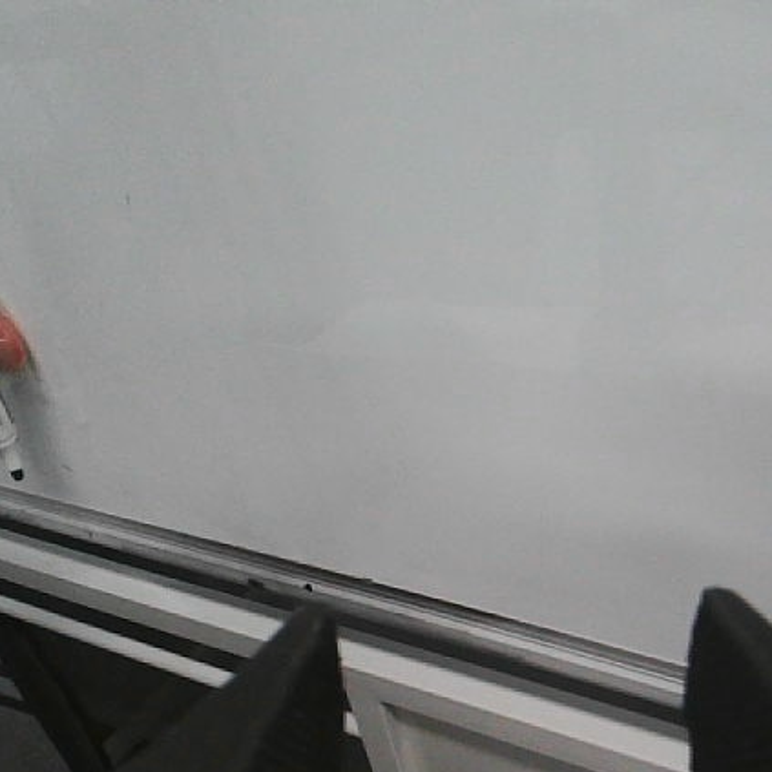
<question>Would a person facing the camera need to reach to their right to get the whiteboard seen at column 566, row 314?</question>
<answer>no</answer>
<question>Going by the picture, should the whiteboard seen at column 566, row 314 be shifted right or left to make it more off-centre?</question>
<answer>right</answer>
